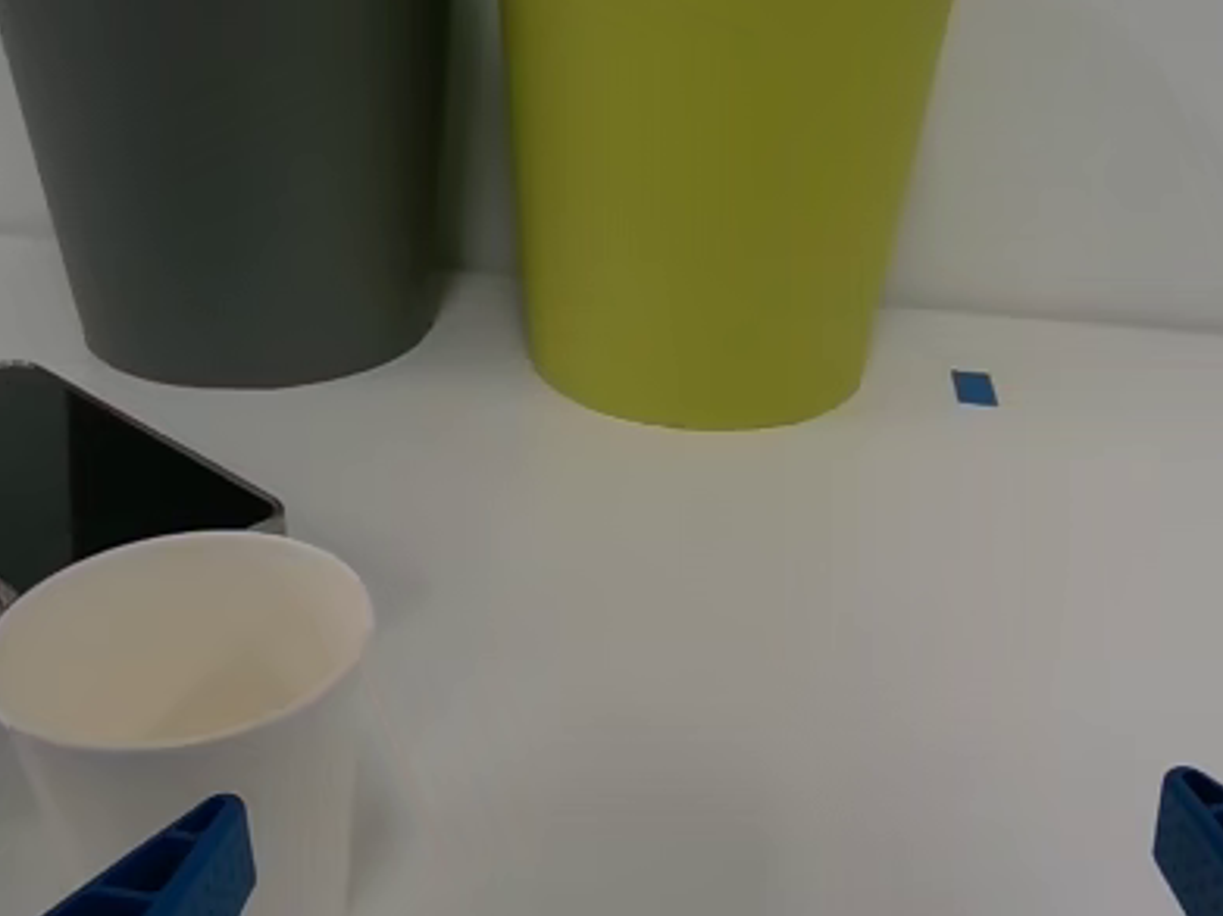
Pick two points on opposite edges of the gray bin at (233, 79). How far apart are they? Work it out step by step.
Actual size ≈ 16.4 cm
Edges: (17, 78), (442, 100)
Apparent size = √((442 − 17)² + (100 − 78)²) = 426 px
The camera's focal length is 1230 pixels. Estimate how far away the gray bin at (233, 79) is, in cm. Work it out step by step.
Depth = focal length × actual size / apparent size = 1230 × 16.4 / 426 = 47.4 cm
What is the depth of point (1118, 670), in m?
0.393
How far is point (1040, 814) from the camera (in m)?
0.332
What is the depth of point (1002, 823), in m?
0.327
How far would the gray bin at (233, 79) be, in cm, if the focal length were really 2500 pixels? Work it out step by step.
Depth = focal length × actual size / apparent size = 2500 × 16.4 / 426 = 96.2 cm
